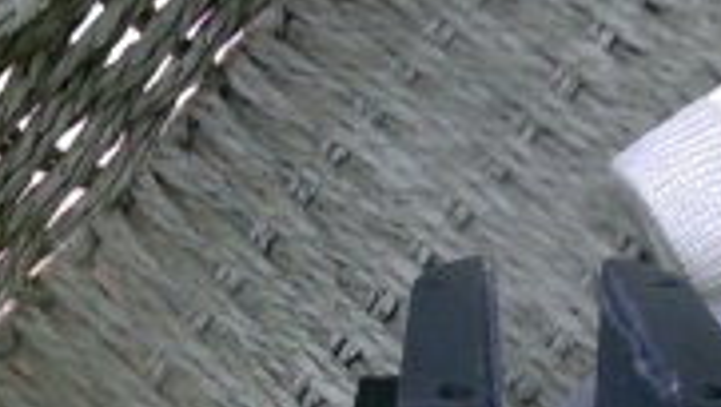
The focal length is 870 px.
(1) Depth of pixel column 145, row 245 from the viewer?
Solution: 6.6 inches
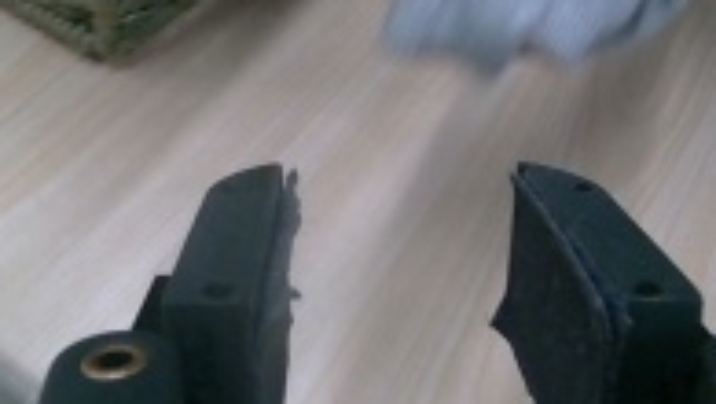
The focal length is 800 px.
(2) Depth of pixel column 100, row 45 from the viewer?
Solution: 8.2 inches
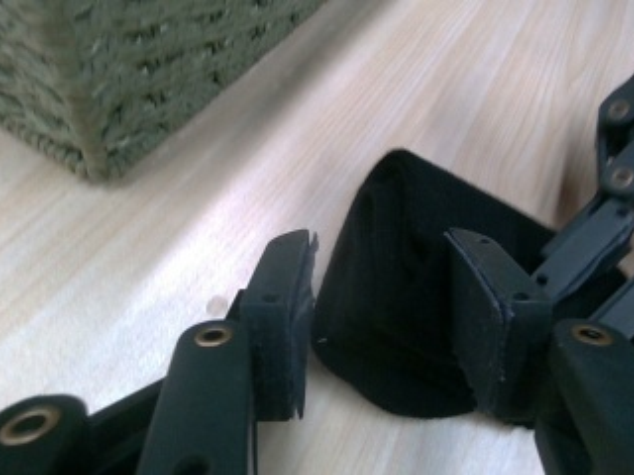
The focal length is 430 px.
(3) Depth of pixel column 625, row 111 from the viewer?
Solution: 4.6 inches
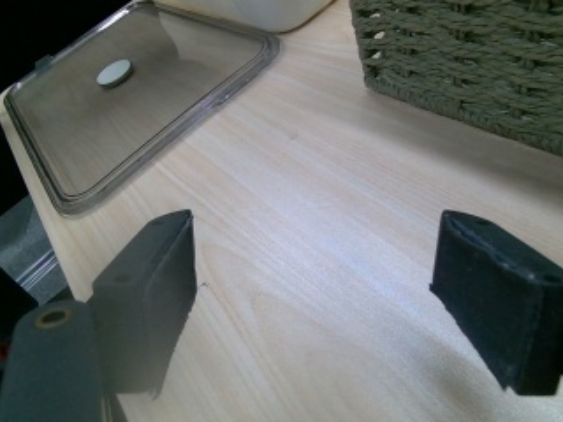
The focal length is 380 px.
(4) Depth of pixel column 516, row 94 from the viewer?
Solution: 6.0 inches
